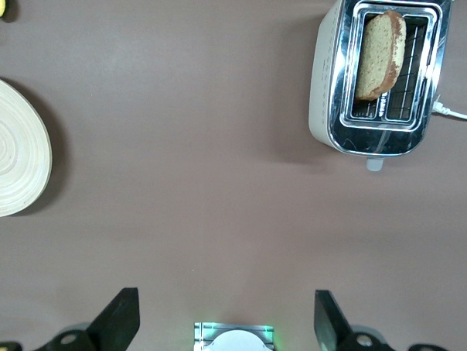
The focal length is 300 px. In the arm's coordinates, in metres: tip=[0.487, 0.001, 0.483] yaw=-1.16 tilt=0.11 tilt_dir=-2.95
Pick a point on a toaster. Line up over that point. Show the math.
Toaster: at (385, 127)
Going straight down, the gripper lands at: (247, 165)
Offset right in the image: about 0.208 m
Offset up in the image: about 0.080 m
Image right, in the arm's axes = (cos(yaw), sin(yaw)) = (cos(-1.16), sin(-1.16)) = (0.399, -0.917)
Image up, in the arm's axes = (-sin(yaw), cos(yaw)) = (0.917, 0.399)
Move = offset right * image right + offset up * image up = 0.208 * (0.399, -0.917) + 0.080 * (0.917, 0.399) = (0.156, -0.159) m
Target = tip + move = (0.487, 0.001) + (0.156, -0.159) = (0.643, -0.158) m
Length of the move = sqrt(0.156^2 + (-0.159)^2) = 0.223 m
Already lined up (within 0.02 m)? 0.223 >= 0.02, so no
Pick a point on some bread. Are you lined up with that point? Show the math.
Bread: at (383, 35)
Going straight down, the gripper lands at: (247, 165)
Offset right in the image: about 0.186 m
Offset up in the image: about 0.201 m
Image right, in the arm's axes = (cos(yaw), sin(yaw)) = (cos(-1.16), sin(-1.16)) = (0.399, -0.917)
Image up, in the arm's axes = (-sin(yaw), cos(yaw)) = (0.917, 0.399)
Move = offset right * image right + offset up * image up = 0.186 * (0.399, -0.917) + 0.201 * (0.917, 0.399) = (0.259, -0.090) m
Target = tip + move = (0.487, 0.001) + (0.259, -0.090) = (0.746, -0.089) m
Length of the move = sqrt(0.259^2 + (-0.090)^2) = 0.274 m
Lined up (within 0.02 m)? 0.274 >= 0.02, so no
